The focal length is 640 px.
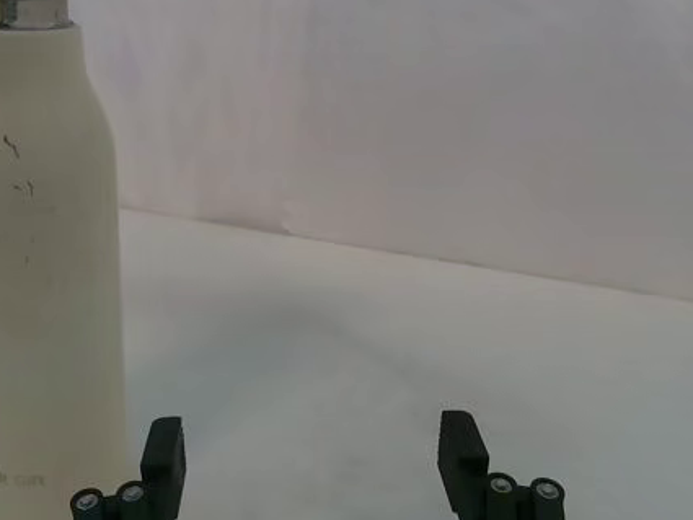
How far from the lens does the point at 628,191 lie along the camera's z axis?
1.657ft

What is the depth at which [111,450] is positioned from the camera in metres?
0.269

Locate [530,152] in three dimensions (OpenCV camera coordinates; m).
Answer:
(0.140, -0.084, 0.505)

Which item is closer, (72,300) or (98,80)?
(72,300)

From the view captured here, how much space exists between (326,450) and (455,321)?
170 mm

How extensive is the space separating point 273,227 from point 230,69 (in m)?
0.144

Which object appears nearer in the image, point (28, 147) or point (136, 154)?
point (28, 147)

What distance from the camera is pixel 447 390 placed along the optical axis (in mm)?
389

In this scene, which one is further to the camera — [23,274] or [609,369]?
[609,369]

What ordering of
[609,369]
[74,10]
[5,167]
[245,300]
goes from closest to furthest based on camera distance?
[5,167]
[609,369]
[245,300]
[74,10]

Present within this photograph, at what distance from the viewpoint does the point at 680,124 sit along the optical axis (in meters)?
0.478

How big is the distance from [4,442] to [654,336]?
418 millimetres

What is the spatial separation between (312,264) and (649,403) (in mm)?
259

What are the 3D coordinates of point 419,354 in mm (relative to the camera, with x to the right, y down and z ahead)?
(46, 60, 422)

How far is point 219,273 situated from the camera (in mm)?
500

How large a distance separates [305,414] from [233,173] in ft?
0.889

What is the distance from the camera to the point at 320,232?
1.867 ft

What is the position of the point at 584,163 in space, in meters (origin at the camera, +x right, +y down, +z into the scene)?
(0.179, -0.074, 0.501)

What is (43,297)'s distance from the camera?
8.55 inches

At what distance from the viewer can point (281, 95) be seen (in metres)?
0.521

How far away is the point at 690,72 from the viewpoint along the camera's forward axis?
0.462 meters

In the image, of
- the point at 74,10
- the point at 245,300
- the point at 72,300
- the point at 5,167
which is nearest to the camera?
the point at 5,167

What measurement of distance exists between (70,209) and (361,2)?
33.8 cm
